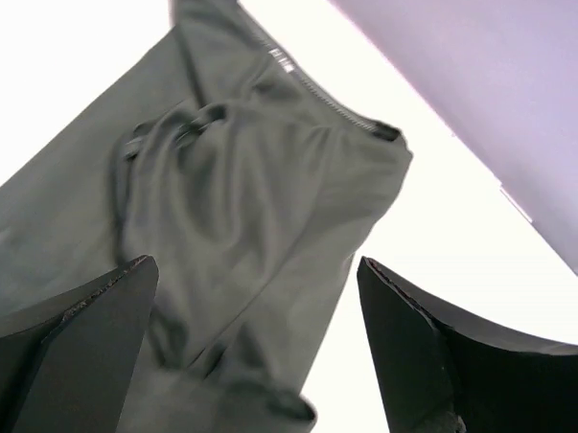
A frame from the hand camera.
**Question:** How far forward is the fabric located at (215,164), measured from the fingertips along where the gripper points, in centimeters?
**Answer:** 8.3 centimeters

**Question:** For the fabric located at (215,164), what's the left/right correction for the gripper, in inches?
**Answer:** left 1.1 inches

